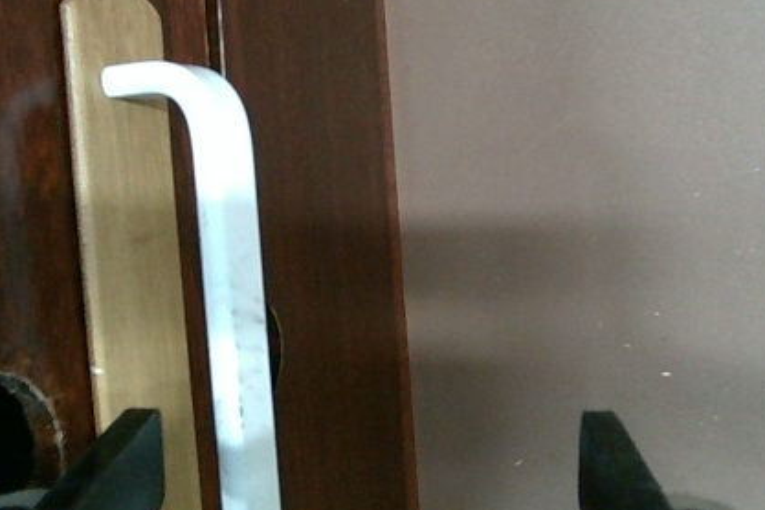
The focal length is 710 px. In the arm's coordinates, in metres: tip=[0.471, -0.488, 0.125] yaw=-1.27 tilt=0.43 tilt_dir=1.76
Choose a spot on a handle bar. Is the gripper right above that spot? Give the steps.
Handle bar: pixel (237, 334)
Going straight down, the gripper lands at: (529, 316)
Offset right in the image ≈ -0.024 m
Offset up in the image ≈ 0.028 m (as if seen from straight overhead; perspective puts the point's pixel below the landing spot)
Image right, in the arm's axes = (cos(yaw), sin(yaw)) = (cos(-1.27), sin(-1.27)) = (0.296, -0.955)
Image up, in the arm's axes = (-sin(yaw), cos(yaw)) = (0.955, 0.296)
Move = offset right × image right + offset up × image up = -0.024 × (0.296, -0.955) + 0.028 × (0.955, 0.296) = (0.020, 0.031) m
New position = tip + move = (0.471, -0.488) + (0.020, 0.031) = (0.491, -0.457) m
Length of the move = √(0.020² + 0.031²) = 0.037 m
Lined up (within 0.02 m)? 0.037 ≥ 0.02, so no
